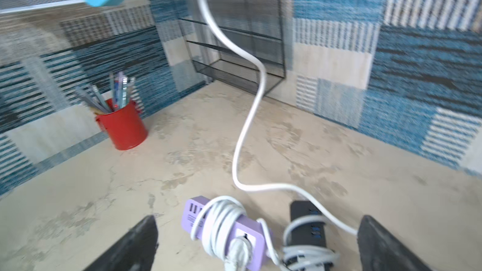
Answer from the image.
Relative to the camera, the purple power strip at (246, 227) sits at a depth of 31.0 cm.
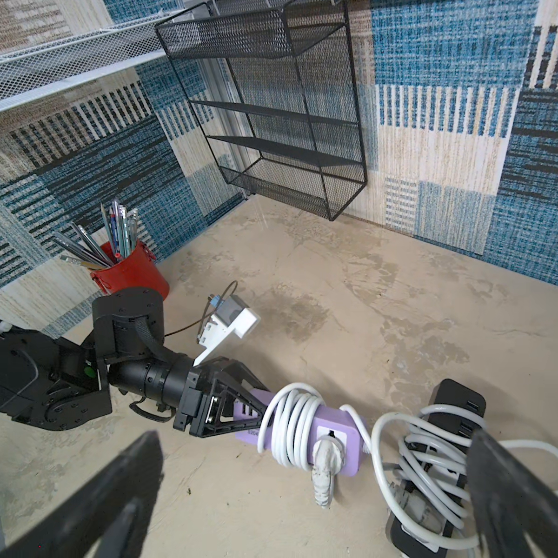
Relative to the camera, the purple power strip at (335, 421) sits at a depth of 33.9 cm.
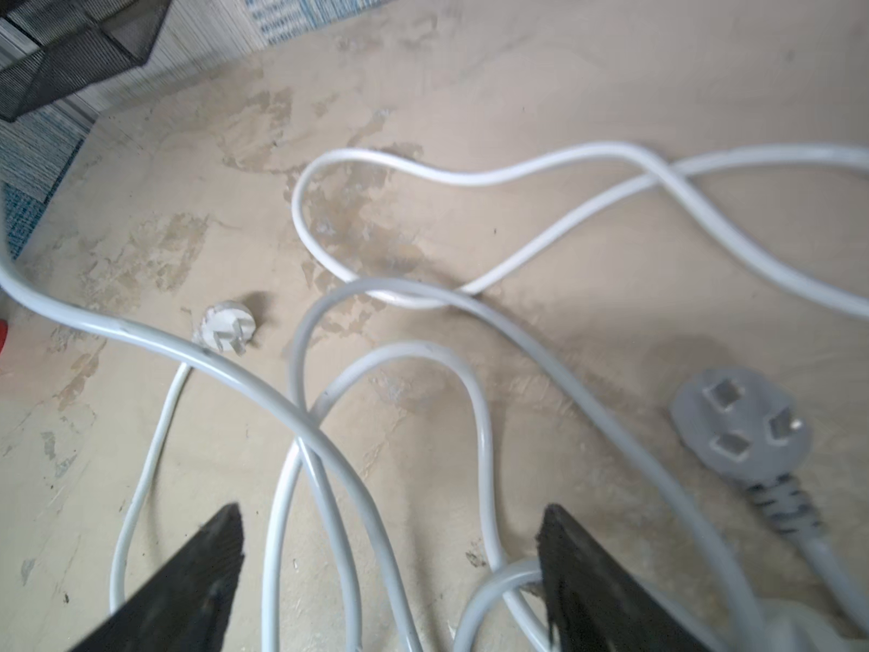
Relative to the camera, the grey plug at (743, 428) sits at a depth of 12.3 cm.
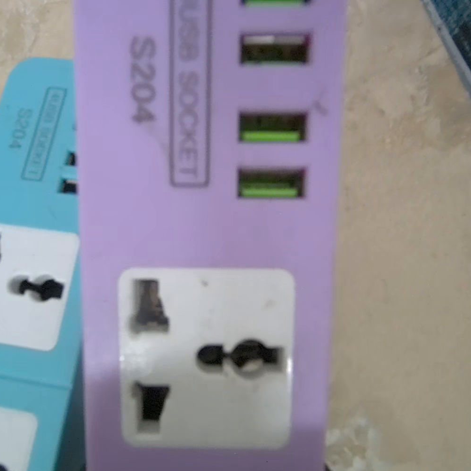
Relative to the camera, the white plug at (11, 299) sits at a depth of 9.7 cm.
